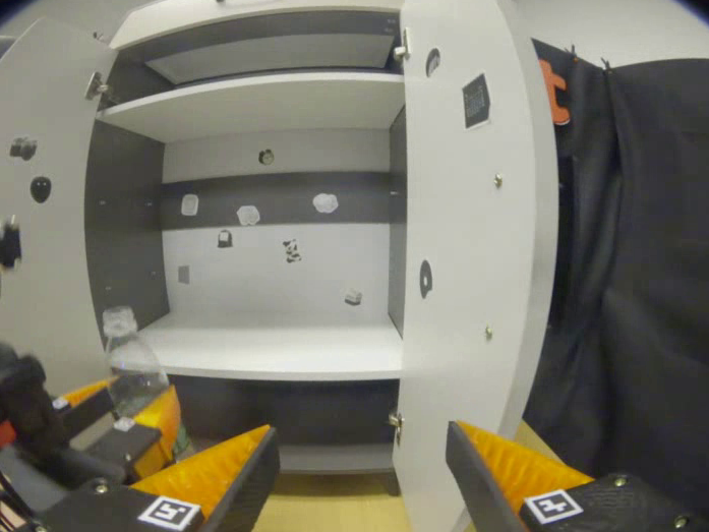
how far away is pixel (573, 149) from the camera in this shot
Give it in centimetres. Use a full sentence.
From where the picture was taken, pixel (573, 149) is about 71.3 cm away.

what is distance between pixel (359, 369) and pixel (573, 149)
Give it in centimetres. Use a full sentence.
The vector from pixel (359, 369) to pixel (573, 149) has a length of 87.2 cm.

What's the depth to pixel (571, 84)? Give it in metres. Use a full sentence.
Looking through the camera, pixel (571, 84) is about 0.676 m away.

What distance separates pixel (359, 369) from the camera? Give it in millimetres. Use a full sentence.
In this image, the depth of pixel (359, 369) is roughly 403 mm.

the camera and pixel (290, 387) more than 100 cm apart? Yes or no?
no

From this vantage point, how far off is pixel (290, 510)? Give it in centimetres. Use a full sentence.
Looking through the camera, pixel (290, 510) is about 43.0 cm away.

